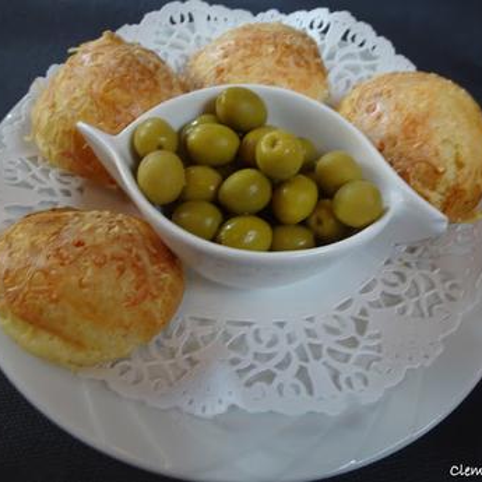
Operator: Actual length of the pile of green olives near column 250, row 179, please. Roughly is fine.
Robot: Maybe 108mm.
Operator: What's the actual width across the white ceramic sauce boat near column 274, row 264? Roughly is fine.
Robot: The white ceramic sauce boat near column 274, row 264: about 83mm.
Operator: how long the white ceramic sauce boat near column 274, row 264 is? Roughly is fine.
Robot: That's around 146mm.
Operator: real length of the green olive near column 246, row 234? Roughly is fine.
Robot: around 22mm
